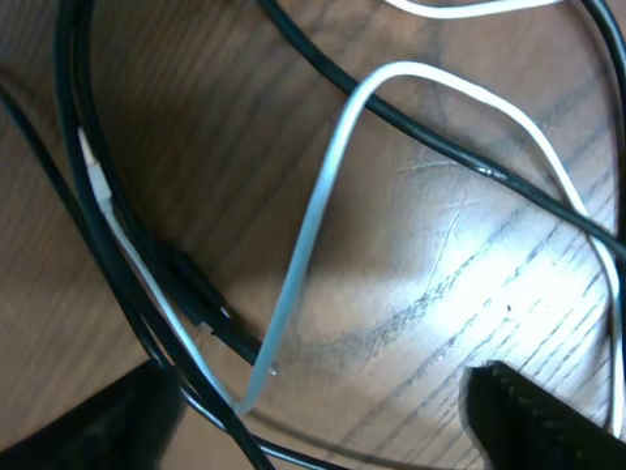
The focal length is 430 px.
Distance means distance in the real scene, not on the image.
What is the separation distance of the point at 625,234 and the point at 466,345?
0.226 feet

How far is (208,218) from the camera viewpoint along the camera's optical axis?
162mm

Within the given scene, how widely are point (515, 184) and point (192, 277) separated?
0.12 m

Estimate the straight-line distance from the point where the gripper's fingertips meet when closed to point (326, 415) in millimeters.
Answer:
91

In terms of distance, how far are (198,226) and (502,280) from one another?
0.381ft

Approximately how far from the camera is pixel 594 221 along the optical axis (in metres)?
0.15

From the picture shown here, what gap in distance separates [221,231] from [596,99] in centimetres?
14.0

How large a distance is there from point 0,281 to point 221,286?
0.09m

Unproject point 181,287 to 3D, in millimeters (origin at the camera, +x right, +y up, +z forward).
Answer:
(-51, -21, 167)

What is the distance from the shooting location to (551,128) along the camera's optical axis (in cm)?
14.2

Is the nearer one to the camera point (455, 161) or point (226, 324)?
point (455, 161)

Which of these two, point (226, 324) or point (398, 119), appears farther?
point (226, 324)

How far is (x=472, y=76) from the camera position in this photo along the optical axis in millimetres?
141

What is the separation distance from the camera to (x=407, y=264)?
0.16 metres

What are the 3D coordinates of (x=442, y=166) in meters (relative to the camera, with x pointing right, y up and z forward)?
(0.046, 0.024, 0.149)

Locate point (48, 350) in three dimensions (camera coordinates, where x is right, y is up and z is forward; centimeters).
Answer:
(-11.3, -4.9, 18.3)

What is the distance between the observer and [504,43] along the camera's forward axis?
0.451ft

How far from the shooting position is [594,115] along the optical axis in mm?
139

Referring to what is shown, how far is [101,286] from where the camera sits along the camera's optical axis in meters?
0.17

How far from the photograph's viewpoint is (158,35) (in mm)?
149

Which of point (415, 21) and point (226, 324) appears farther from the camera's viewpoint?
point (226, 324)

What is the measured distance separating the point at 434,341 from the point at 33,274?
165 mm

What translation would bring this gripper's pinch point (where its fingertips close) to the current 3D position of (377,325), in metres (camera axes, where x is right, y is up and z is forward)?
(0.023, -0.001, 0.069)

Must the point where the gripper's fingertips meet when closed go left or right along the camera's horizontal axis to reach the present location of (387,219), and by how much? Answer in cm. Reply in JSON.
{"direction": "right", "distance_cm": 2.5}

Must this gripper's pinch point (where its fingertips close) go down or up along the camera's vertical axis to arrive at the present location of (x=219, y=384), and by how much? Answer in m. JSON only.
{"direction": "down", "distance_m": 0.029}
